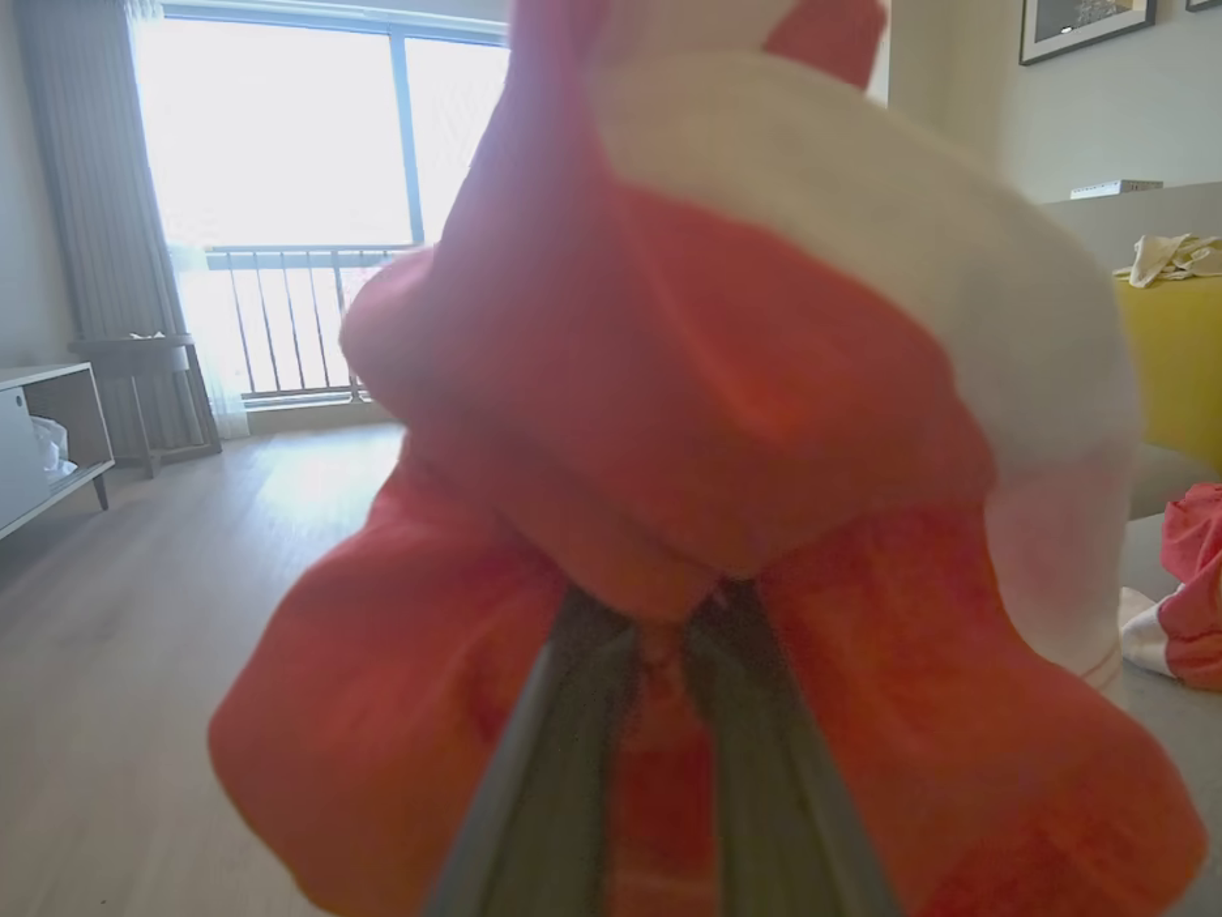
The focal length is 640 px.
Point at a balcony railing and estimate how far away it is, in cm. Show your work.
Position in the image: (293, 282)
Endpoints: (310, 246), (310, 402)
Apparent size = 402 - 246 = 156 px
Real size ~ 81.3 cm
Distance from the camera = focal length * real size / apparent size = 640 * 81.3 / 156 = 333.5 cm
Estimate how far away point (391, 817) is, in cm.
9.0
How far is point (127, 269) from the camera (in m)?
2.714
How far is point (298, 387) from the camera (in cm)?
336.8
